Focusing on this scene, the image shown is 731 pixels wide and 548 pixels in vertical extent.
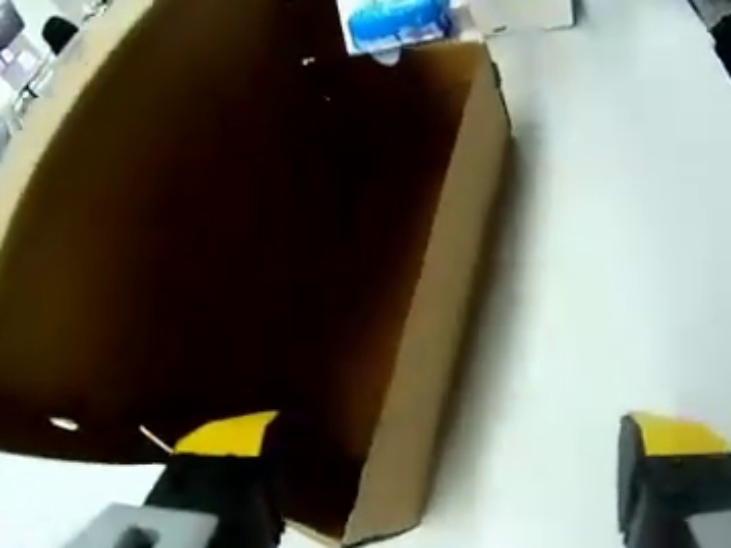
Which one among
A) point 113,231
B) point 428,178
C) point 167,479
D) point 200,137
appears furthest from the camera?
point 428,178

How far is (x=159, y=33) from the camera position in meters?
0.17

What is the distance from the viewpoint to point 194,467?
0.09 m

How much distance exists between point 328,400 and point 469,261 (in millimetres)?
134

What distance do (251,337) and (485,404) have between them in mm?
160

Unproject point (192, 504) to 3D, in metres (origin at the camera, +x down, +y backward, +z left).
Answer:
(0.047, -0.074, 0.038)

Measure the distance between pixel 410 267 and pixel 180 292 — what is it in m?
0.16

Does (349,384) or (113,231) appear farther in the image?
(349,384)

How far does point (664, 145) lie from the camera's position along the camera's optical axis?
24.7cm

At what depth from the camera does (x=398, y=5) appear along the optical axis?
1.223ft

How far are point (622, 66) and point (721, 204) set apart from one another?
6.31 inches

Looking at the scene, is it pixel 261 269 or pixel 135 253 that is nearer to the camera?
pixel 135 253

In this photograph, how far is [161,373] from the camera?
0.730ft

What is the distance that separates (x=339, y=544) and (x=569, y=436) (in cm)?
13.9

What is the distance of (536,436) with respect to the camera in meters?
0.22

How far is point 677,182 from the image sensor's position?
0.766 feet

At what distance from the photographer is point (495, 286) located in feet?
0.89

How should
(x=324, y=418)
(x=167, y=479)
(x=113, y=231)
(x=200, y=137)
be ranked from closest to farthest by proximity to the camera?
(x=167, y=479) < (x=113, y=231) < (x=200, y=137) < (x=324, y=418)

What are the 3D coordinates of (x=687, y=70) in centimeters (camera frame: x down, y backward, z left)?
(-17.2, -25.9, -27.0)

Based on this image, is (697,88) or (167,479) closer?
(167,479)

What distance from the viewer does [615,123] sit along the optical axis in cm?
27.3

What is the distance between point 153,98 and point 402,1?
0.986 feet

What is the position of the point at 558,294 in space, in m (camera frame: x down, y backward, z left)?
(0.014, -0.247, -0.119)
